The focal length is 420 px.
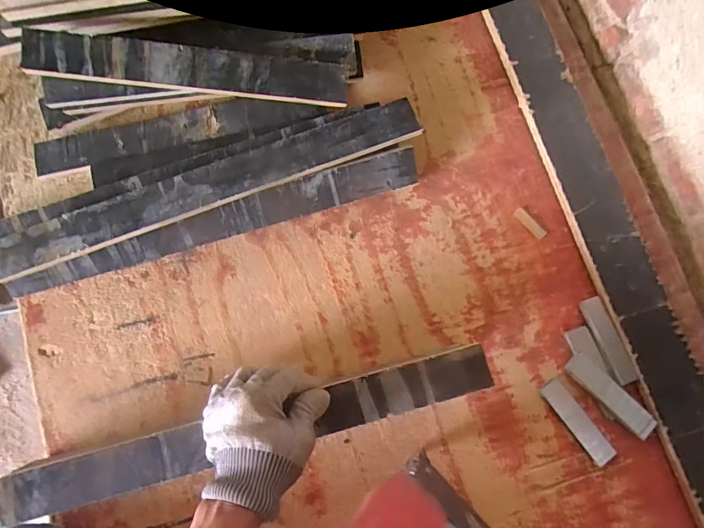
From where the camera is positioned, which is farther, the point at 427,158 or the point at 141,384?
the point at 427,158

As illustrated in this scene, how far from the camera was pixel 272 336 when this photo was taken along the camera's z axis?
0.503m

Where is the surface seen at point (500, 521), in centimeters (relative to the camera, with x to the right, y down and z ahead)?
(16.6, 29.2, 48.9)

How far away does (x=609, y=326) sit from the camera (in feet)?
1.737

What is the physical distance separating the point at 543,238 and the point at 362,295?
0.800 feet

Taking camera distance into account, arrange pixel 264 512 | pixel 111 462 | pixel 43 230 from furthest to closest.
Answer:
pixel 43 230
pixel 111 462
pixel 264 512

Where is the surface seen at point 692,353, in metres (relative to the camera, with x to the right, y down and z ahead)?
(0.412, 0.109, 0.544)

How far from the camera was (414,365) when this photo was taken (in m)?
0.445

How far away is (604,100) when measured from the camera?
0.606 meters

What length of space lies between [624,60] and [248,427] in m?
0.672

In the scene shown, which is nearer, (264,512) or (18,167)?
(264,512)

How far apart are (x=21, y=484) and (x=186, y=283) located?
256mm

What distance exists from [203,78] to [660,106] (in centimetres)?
57.8

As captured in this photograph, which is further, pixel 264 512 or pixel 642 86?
pixel 642 86

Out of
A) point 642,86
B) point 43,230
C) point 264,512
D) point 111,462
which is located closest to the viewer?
point 264,512

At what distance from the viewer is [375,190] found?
0.531 meters

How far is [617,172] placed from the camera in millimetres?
581

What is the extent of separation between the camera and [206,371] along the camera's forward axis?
484 mm

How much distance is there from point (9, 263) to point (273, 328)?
306mm

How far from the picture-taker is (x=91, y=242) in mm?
451

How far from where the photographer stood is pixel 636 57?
585 millimetres

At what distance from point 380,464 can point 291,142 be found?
0.390m

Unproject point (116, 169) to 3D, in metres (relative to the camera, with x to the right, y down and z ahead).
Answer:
(-0.297, -0.118, 0.503)
